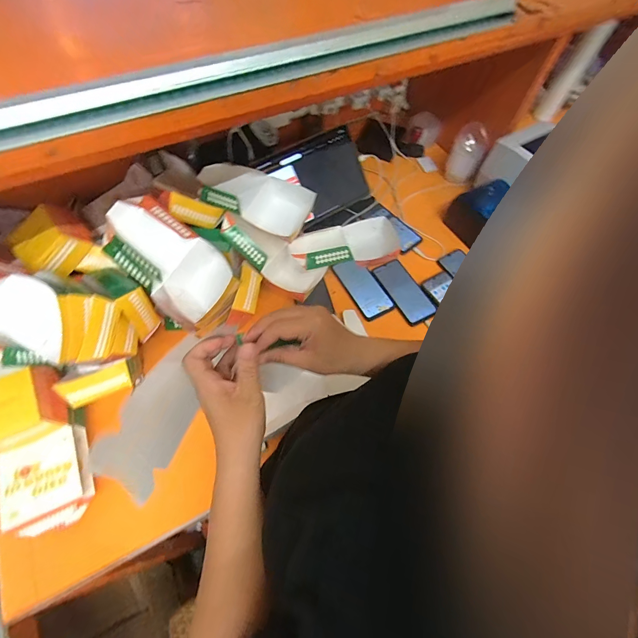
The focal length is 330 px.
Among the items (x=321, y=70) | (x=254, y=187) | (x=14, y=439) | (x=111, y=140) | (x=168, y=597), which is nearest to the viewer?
(x=111, y=140)

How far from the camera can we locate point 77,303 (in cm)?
47.3

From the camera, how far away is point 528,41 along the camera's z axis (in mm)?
591

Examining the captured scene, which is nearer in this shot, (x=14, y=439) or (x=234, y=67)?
(x=234, y=67)

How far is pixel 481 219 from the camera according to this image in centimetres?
76.6

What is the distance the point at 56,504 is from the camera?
0.490 meters

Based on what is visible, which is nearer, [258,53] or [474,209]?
[258,53]

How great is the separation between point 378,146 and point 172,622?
4.135 feet

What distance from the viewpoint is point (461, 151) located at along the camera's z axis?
2.788 feet

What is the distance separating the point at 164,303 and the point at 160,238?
0.113 metres

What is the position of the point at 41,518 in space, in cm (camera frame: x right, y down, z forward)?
(-40.7, 29.3, 48.2)

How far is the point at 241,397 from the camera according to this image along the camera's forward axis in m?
0.318

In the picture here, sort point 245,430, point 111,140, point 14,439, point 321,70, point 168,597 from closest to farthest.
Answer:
1. point 245,430
2. point 111,140
3. point 321,70
4. point 14,439
5. point 168,597

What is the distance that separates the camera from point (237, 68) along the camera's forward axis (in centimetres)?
40.4

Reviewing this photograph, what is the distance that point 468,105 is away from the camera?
100.8 centimetres

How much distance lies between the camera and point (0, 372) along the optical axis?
0.549 m

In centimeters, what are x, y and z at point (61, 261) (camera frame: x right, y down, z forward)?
(-43.8, -9.7, 55.9)

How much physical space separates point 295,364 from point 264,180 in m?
0.440

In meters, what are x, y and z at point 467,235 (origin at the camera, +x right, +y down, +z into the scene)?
(0.375, -0.212, 0.831)

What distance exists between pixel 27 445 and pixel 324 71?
70.1cm

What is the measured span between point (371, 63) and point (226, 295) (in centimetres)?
40.9

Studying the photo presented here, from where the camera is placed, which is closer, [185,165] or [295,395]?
[295,395]

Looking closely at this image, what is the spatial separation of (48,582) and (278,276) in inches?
24.41
